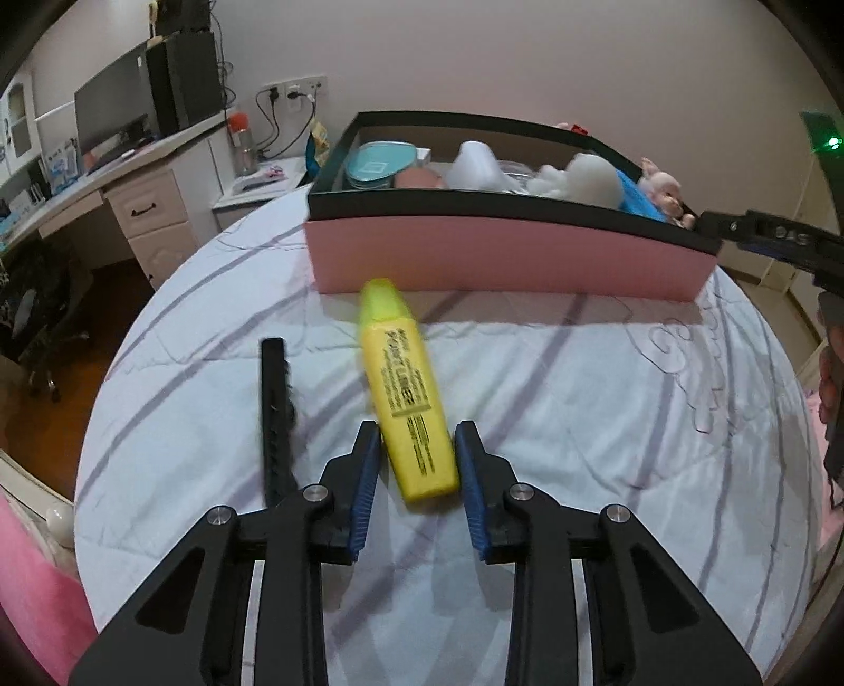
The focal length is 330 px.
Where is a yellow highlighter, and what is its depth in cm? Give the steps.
Location: (401, 380)
Endpoints: (371, 397), (435, 380)
Apparent size = sqrt((435 - 371)^2 + (397 - 380)^2) = 66 px
Real size: about 2.4 cm
Distance = focal length * real size / apparent size = 330 * 2.4 / 66 = 12.0 cm
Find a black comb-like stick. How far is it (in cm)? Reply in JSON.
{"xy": [274, 417], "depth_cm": 10.4}
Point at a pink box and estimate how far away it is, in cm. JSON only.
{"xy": [500, 254], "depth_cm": 15.9}
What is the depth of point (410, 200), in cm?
13.6
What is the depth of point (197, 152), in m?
0.703
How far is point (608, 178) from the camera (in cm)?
16.4
